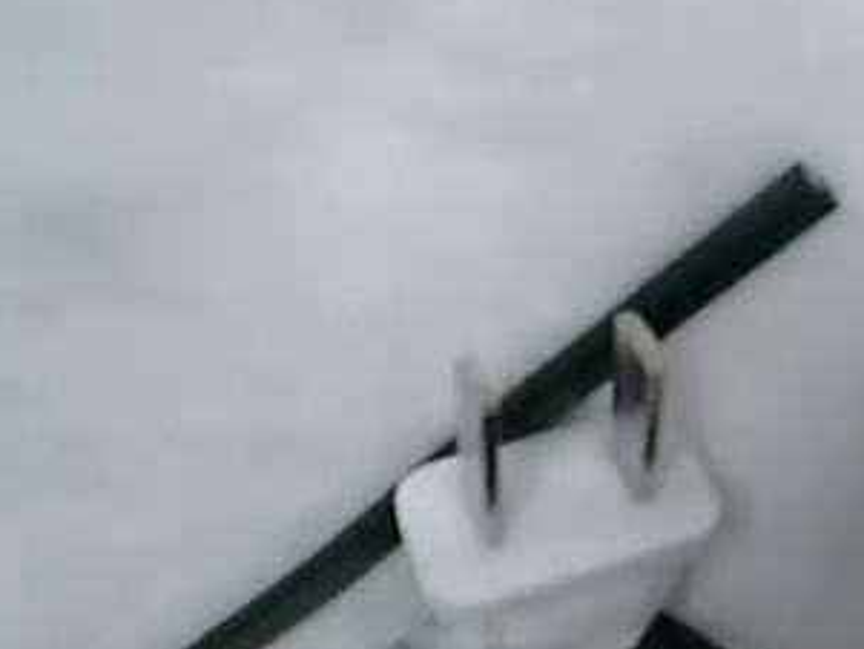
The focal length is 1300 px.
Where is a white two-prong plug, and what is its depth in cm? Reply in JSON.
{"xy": [549, 541], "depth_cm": 10.7}
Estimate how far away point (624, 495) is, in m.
0.109
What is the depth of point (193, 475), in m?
0.119
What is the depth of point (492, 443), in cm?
10.8
